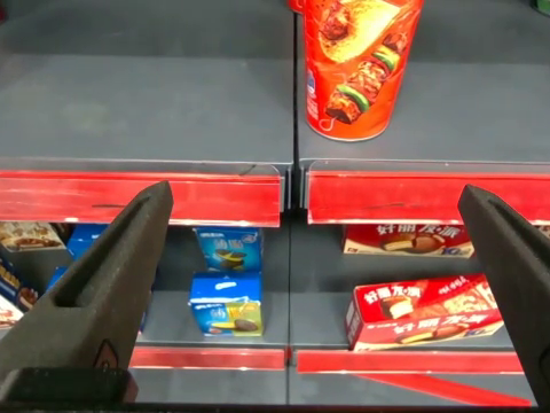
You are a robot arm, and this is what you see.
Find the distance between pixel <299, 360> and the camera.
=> 0.579 m.
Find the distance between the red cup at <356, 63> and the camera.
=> 0.234 m.
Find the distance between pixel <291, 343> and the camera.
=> 0.569 m.
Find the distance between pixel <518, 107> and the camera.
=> 0.296 m.
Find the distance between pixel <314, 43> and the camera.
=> 0.237 m.
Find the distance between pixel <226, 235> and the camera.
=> 0.565 m.
